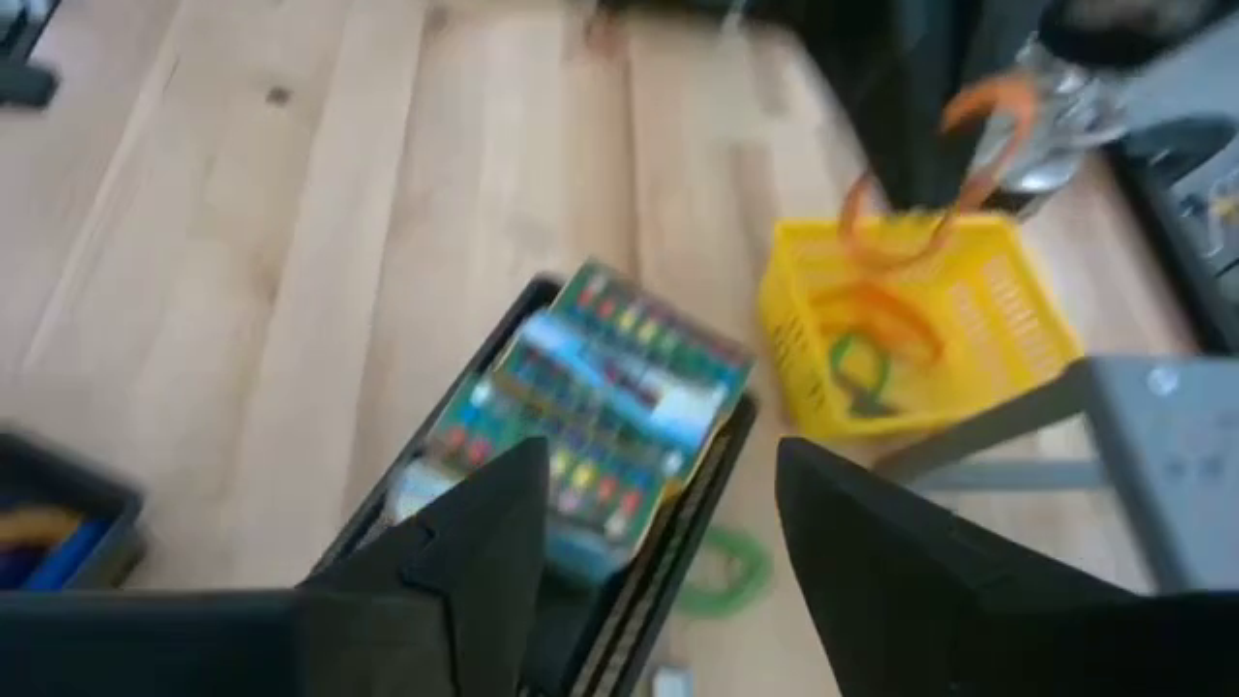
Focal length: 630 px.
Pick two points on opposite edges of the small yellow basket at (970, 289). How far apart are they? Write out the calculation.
True span ≈ 15.0 cm
Edges: (769, 332), (1055, 310)
Span in pixels = √((1055 − 769)² + (332 − 310)²) = 287 px
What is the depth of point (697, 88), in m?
0.440
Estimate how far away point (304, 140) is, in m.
0.350
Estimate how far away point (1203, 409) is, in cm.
21.0
